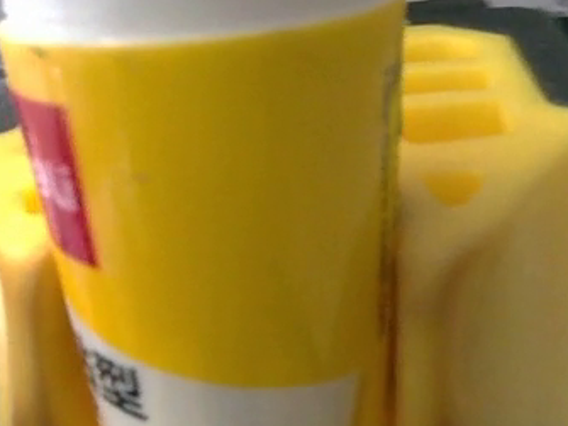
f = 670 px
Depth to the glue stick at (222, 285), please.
4.0 cm

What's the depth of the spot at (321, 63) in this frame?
3.7 cm

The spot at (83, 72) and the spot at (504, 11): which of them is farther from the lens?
the spot at (504, 11)

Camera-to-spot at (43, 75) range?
3.6 cm

